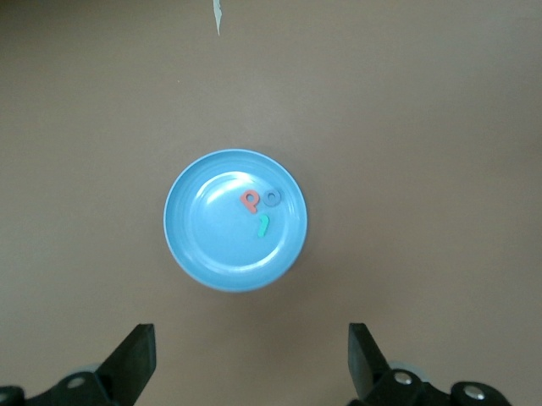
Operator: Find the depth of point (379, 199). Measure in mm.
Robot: 483 millimetres
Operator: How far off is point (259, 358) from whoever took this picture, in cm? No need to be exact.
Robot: 49 centimetres
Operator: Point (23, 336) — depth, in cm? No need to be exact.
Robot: 47 centimetres
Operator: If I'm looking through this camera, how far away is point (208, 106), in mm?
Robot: 469 millimetres
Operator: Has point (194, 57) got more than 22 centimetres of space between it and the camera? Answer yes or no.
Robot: Yes
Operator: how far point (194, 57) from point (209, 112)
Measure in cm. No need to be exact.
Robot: 8 centimetres
